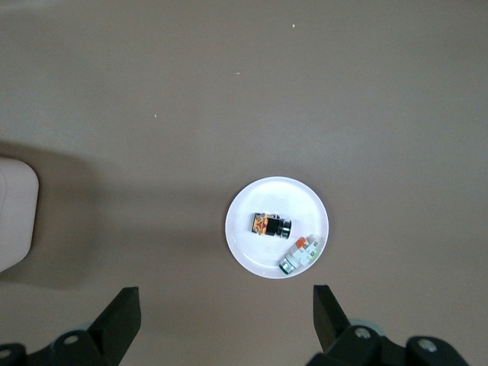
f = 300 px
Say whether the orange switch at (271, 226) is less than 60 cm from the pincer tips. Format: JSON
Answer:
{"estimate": true}
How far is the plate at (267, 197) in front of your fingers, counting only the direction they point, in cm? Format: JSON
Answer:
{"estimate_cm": 37.3}
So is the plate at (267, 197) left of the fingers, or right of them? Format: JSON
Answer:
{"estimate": "right"}
